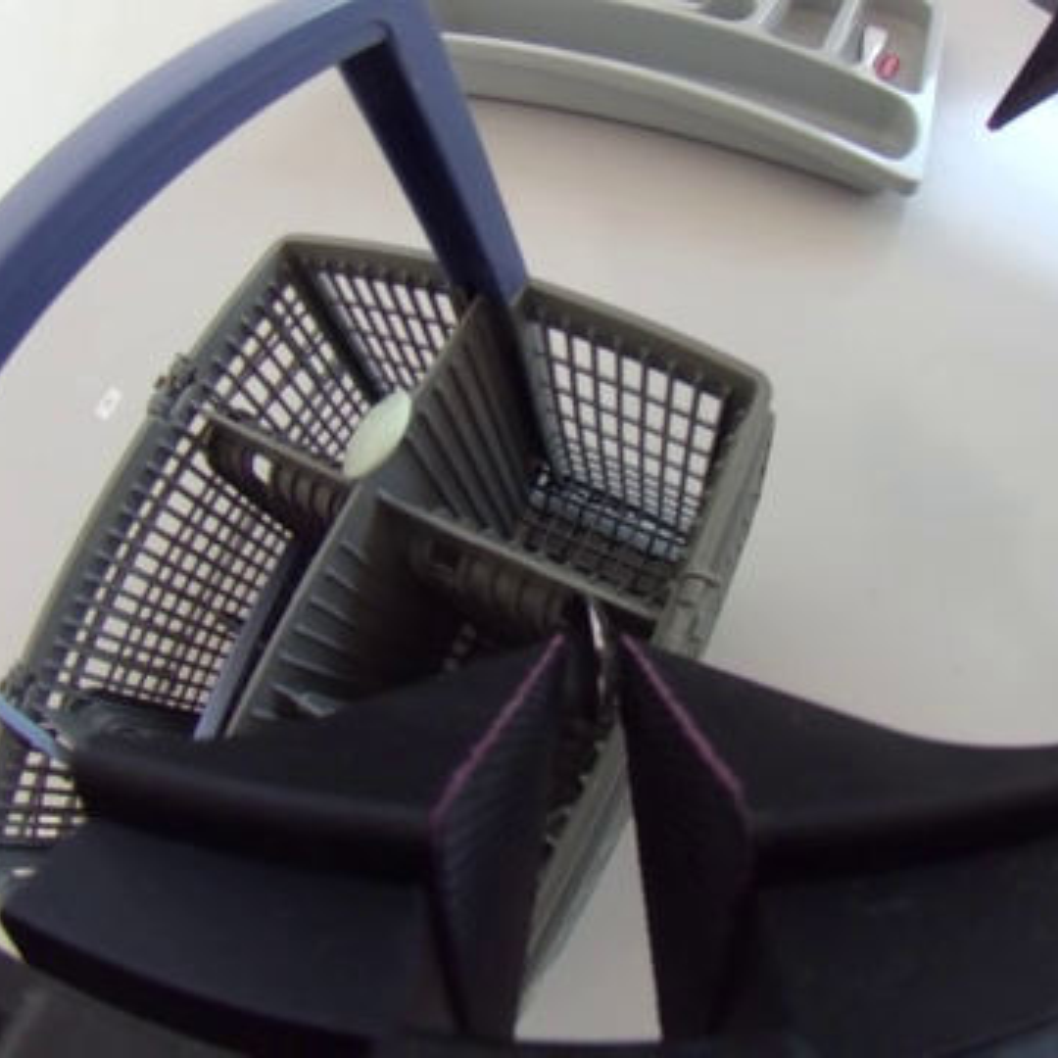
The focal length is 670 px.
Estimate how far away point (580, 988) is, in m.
0.19
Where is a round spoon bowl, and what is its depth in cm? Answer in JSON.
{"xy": [386, 439], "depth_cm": 14.7}
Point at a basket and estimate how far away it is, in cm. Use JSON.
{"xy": [562, 442], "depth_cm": 21.5}
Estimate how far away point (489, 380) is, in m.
0.17
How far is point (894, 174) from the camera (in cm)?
28.7
